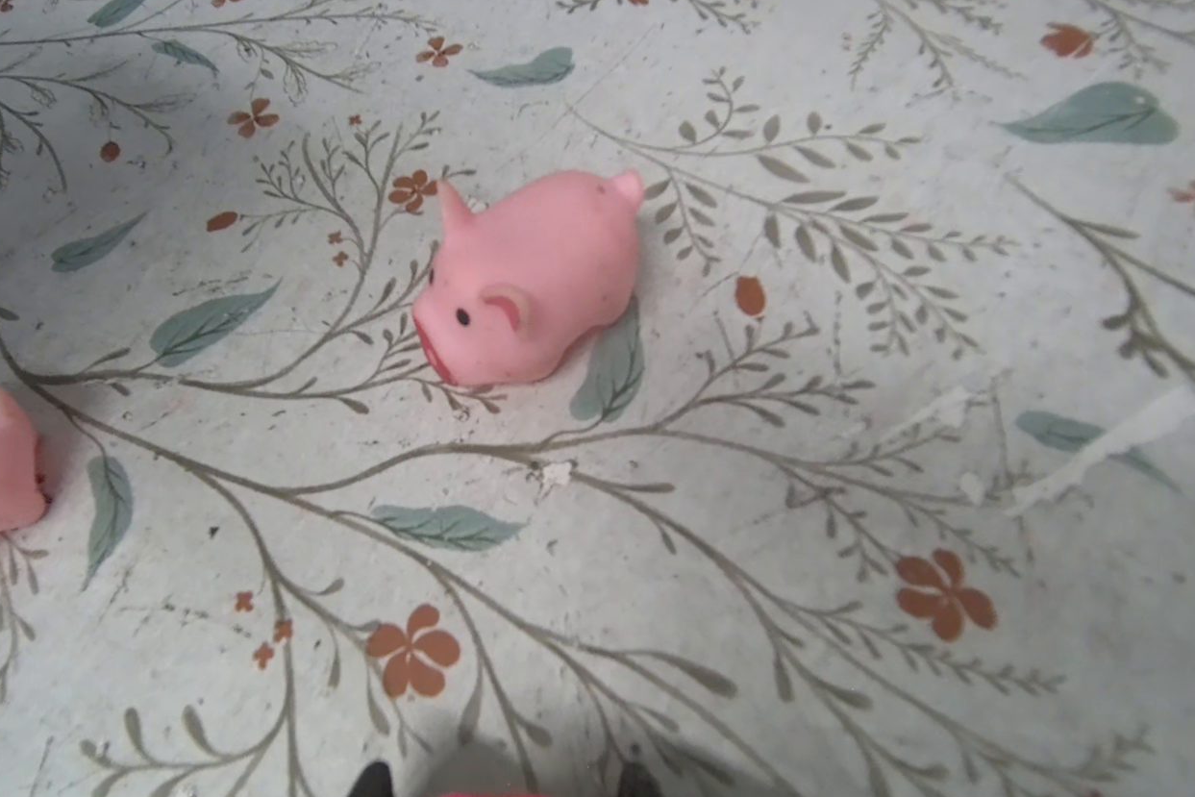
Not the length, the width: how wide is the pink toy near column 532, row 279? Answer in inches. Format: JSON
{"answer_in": 1.5}
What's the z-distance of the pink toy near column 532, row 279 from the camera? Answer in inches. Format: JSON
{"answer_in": 4.5}
